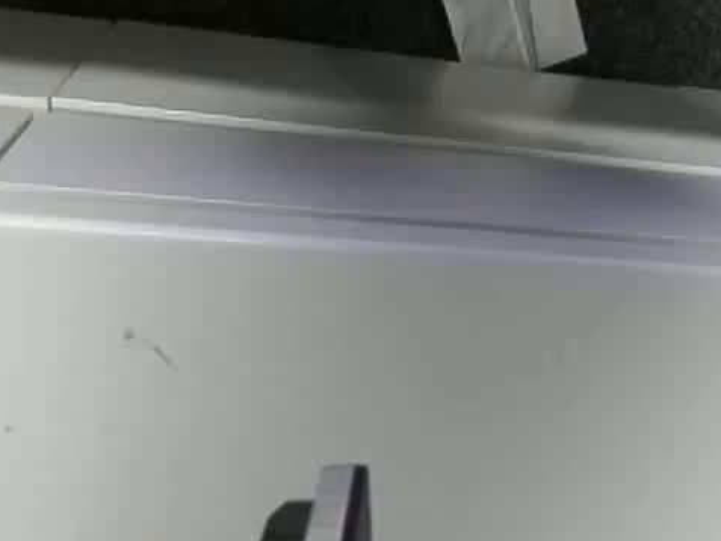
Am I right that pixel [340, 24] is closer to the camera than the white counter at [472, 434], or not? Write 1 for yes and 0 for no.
0
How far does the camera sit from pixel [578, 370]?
Looks like 40.0 cm.
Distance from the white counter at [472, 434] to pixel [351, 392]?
5.2 cm or so.
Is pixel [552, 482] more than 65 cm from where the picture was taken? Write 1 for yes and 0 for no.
0
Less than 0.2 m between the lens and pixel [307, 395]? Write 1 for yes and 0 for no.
0
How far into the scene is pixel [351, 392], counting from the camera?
About 38.9 cm from the camera.
